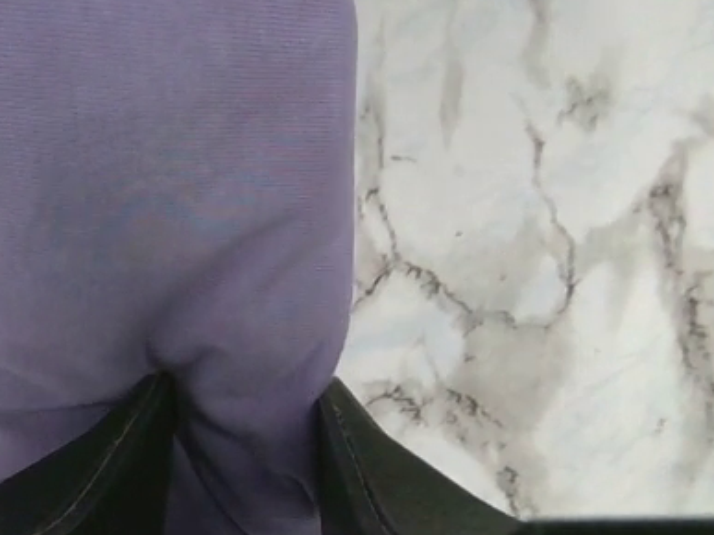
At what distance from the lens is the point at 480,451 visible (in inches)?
8.55

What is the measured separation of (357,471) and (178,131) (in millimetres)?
63

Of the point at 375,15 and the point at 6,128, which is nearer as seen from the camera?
the point at 6,128

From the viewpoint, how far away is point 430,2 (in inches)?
7.02

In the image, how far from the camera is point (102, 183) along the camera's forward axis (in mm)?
117

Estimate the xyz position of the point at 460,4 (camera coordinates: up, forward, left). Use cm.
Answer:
(6.4, 18.2, -2.5)

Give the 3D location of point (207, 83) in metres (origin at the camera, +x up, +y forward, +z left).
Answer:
(0.031, 0.121, 0.025)

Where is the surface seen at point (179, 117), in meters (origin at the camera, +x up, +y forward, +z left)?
(0.025, 0.119, 0.030)

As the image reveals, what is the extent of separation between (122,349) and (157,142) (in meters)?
0.038

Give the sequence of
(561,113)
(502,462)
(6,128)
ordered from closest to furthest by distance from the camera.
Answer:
(6,128) → (561,113) → (502,462)

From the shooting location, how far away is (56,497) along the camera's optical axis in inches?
3.17

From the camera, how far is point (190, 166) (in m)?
0.122

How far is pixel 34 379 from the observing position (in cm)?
12.3

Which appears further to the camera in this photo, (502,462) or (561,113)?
(502,462)

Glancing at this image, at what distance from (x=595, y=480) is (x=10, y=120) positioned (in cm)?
20.7

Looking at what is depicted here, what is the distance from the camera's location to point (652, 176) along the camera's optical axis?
0.220m

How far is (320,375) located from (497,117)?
9.0 centimetres

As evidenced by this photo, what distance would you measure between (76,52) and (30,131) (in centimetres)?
1.5

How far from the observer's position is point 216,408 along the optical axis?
0.441 ft

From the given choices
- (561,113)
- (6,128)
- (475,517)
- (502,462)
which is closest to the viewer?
(475,517)

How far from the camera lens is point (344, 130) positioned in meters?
0.137

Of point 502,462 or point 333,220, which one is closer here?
point 333,220
